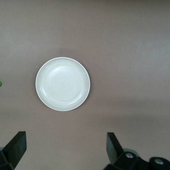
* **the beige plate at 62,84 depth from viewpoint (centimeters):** 51.6
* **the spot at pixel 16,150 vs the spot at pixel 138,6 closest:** spot at pixel 16,150
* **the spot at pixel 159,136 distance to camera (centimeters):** 56.2
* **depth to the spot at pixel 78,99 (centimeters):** 51.7
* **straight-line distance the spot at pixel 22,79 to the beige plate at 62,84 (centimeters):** 15.5
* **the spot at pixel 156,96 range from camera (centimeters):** 54.3
